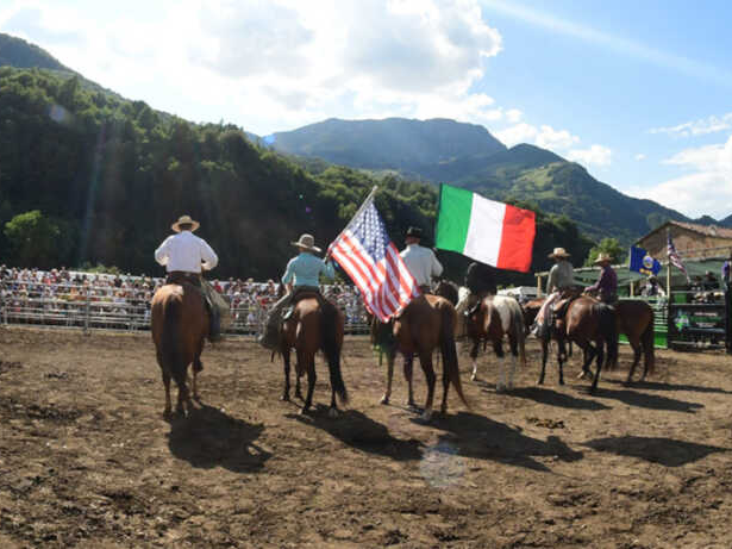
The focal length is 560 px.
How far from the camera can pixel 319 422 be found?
660cm

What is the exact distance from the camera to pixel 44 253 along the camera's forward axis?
45514 mm

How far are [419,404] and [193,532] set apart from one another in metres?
4.86

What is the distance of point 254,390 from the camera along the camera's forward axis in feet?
28.1

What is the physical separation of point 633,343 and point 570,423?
203 inches

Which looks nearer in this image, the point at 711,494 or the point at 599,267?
the point at 711,494

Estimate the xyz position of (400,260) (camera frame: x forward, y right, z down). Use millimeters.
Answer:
(7297, 456, -188)

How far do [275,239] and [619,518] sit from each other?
61.8m

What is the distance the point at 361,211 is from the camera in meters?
7.76

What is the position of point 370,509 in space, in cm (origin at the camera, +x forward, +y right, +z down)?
(409, 4, 173)

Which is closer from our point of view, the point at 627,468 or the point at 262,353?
the point at 627,468

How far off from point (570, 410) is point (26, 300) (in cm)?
1626

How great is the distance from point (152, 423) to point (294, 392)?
9.06 feet

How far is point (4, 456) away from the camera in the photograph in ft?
14.4

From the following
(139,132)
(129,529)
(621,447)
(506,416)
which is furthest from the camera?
(139,132)

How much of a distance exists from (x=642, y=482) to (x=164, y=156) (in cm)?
6350

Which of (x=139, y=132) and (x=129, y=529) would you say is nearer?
(x=129, y=529)

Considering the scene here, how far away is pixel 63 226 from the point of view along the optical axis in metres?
49.0

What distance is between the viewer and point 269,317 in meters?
7.87

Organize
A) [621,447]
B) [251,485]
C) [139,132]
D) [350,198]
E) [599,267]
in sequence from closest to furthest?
[251,485]
[621,447]
[599,267]
[139,132]
[350,198]

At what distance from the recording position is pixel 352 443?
5754 mm

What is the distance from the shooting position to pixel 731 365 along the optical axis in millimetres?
13297

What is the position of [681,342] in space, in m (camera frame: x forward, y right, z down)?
(17.85, 10.26, 2.21)
